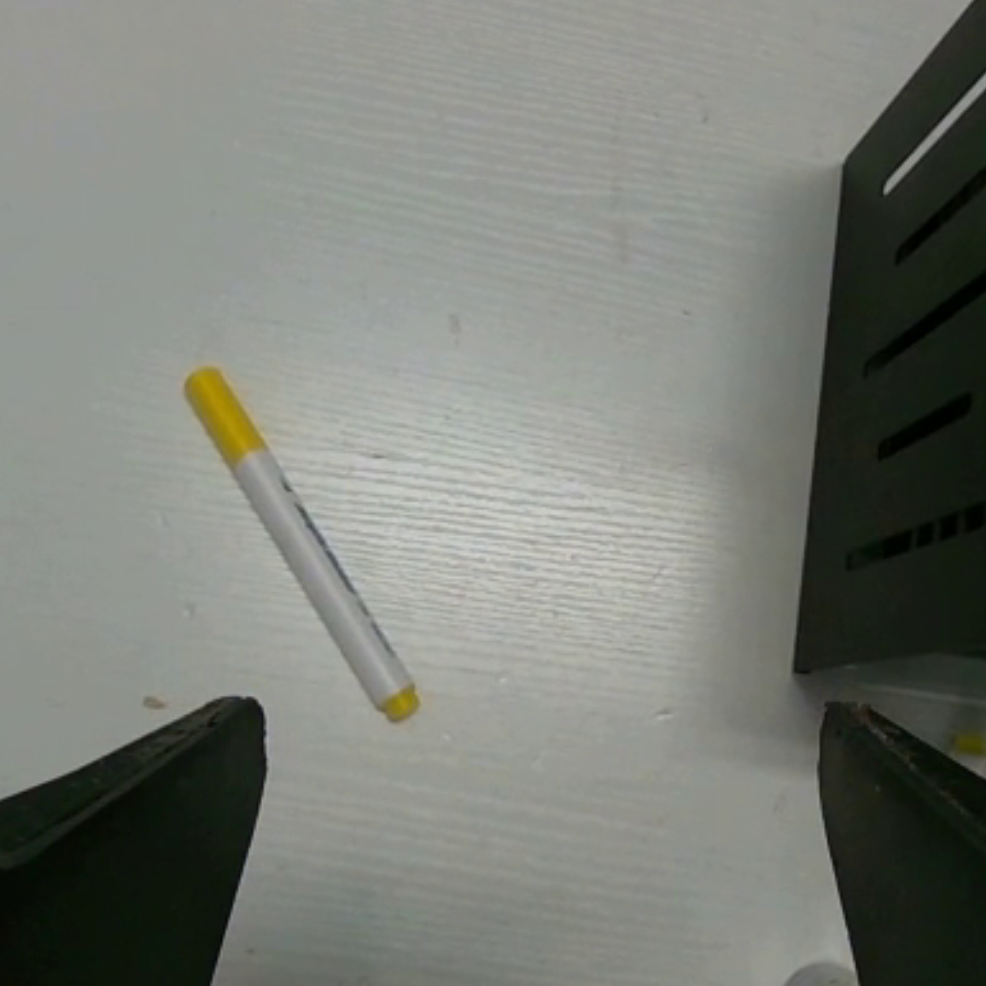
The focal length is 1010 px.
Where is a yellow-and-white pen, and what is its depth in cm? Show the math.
Position in the image: (303, 544)
Endpoints: (195, 370), (407, 717)
Span in the image = √((407 - 195)² + (717 - 370)²) = 407 px
Actual span ≈ 12.6 cm
Depth = focal length · actual span / span in the image = 1010 · 12.6 / 407 = 31.3 cm
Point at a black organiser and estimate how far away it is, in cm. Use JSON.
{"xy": [977, 372], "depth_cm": 24.9}
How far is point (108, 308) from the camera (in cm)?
31.1
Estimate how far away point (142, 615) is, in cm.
30.2
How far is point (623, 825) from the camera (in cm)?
32.1
